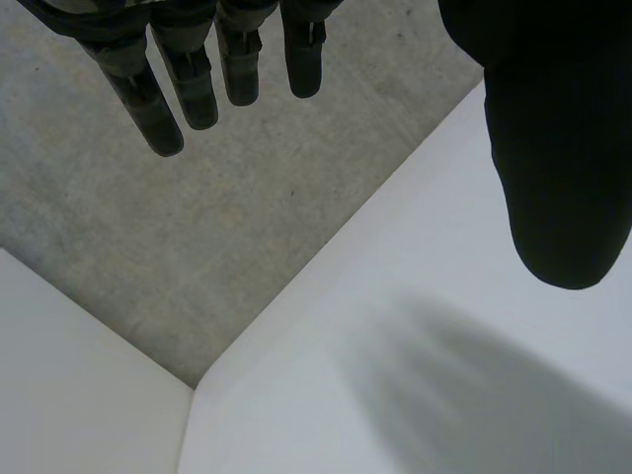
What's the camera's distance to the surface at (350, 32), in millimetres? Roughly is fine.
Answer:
617 mm
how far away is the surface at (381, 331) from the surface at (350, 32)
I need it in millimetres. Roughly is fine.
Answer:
491 mm
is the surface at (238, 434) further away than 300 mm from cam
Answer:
yep
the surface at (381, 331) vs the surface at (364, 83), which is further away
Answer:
the surface at (364, 83)
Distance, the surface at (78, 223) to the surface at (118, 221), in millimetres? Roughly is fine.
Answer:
58 mm
